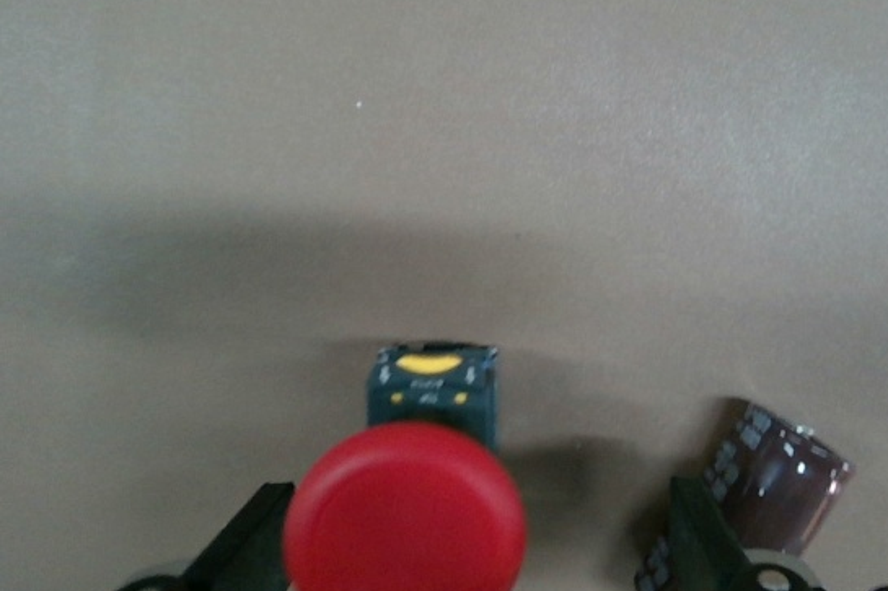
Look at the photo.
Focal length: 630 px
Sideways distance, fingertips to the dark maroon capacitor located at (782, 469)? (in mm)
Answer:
75 mm to the right.
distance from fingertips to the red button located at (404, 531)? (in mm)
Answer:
70 mm.
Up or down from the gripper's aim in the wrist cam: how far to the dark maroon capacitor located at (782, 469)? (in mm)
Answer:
9 mm up.
